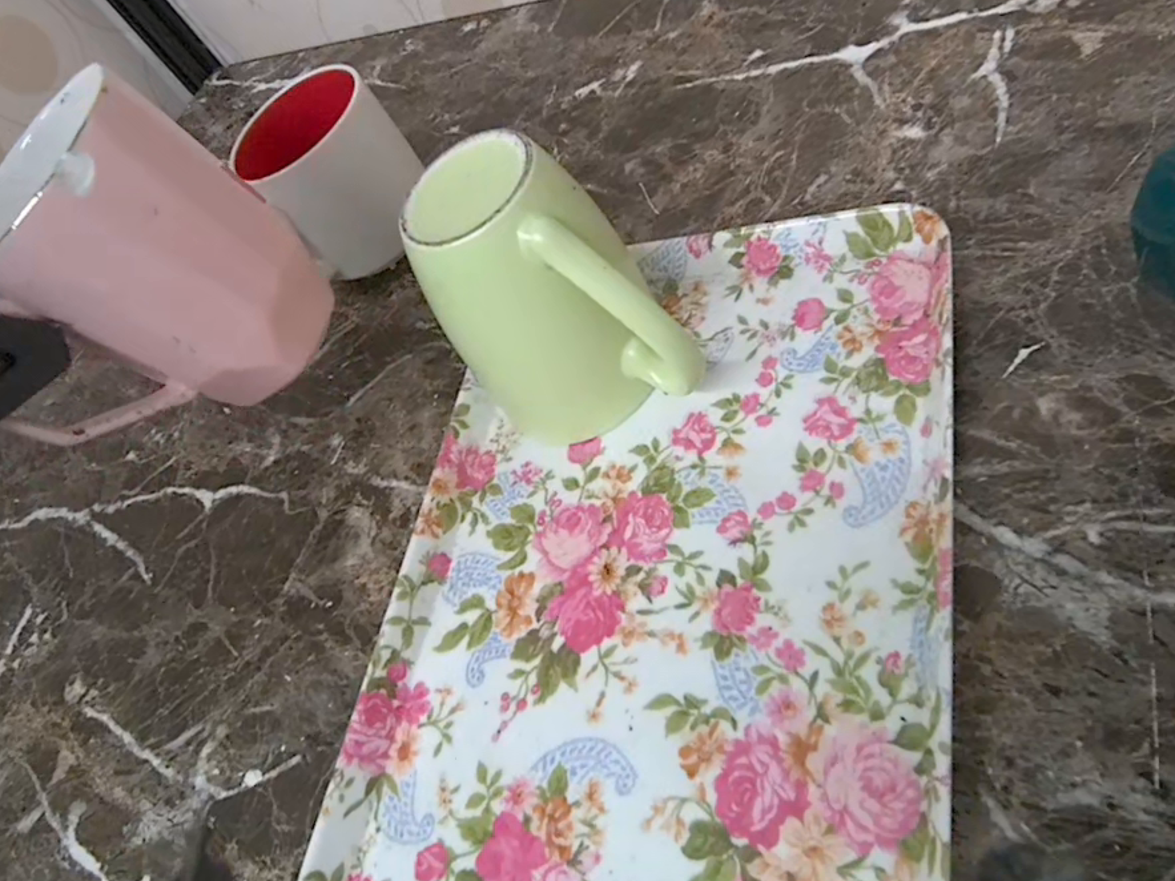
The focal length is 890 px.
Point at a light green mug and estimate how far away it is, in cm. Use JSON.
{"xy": [551, 314], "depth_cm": 33.1}
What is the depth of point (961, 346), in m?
0.33
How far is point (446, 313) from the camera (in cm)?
33.7
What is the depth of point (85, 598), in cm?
47.1
